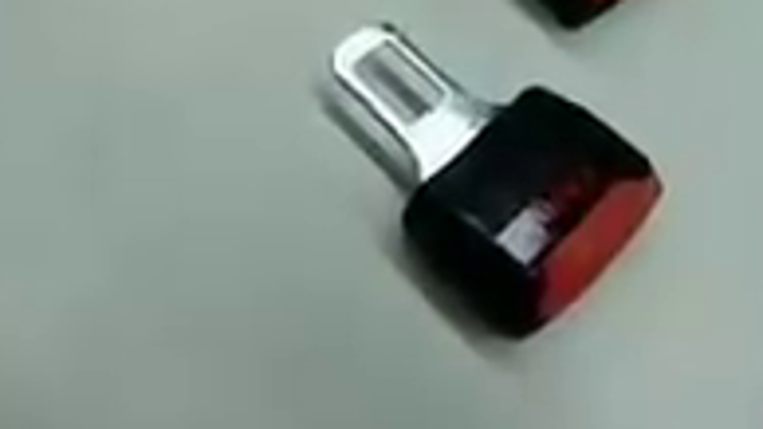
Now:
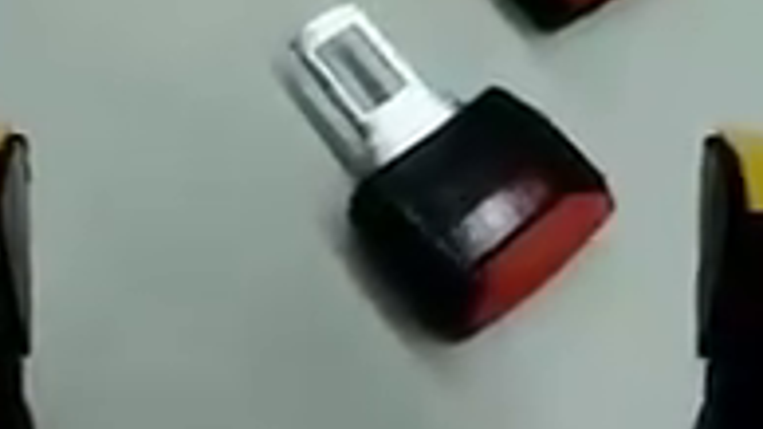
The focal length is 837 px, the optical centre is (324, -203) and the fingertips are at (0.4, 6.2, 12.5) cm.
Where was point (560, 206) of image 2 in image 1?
[611, 196]
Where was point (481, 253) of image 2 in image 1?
[539, 250]
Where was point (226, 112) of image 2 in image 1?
[260, 134]
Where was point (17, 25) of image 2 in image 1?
[46, 69]
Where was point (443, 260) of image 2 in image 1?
[505, 259]
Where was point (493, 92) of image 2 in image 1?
[534, 92]
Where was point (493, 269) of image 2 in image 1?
[551, 264]
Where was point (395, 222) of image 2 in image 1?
[453, 227]
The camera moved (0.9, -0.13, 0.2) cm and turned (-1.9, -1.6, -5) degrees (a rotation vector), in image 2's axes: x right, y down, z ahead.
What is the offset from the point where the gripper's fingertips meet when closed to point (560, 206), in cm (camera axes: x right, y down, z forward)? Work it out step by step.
In image 1: (611, 196)
Lens distortion: too large to triangulate
Estimated depth: about 16.9 cm
Right of the camera: about 5.4 cm
Down from the camera: about 9.3 cm
Offset = (right, down, depth) - fingertips = (5.4, 9.3, 16.9) - (0.4, 6.2, 12.5) = (5.0, 3.1, 4.4) cm
If I closed now, would that point be between the fingertips? no
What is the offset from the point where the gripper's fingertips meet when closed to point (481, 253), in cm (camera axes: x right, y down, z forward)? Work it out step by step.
In image 1: (539, 250)
Lens distortion: too large to triangulate
Estimated depth: about 16.1 cm
Right of the camera: about 3.4 cm
Down from the camera: about 10.0 cm
Offset = (right, down, depth) - fingertips = (3.4, 10.0, 16.1) - (0.4, 6.2, 12.5) = (3.0, 3.8, 3.6) cm
If I closed now, would that point be between the fingertips? no
